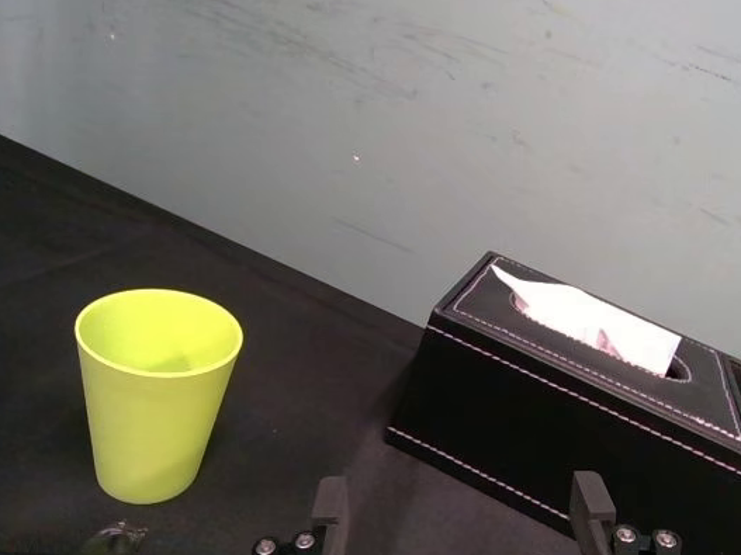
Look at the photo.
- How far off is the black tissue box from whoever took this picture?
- 0.285m
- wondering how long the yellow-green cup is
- 0.095m
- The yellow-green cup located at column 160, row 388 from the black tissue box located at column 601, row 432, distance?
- 0.208m
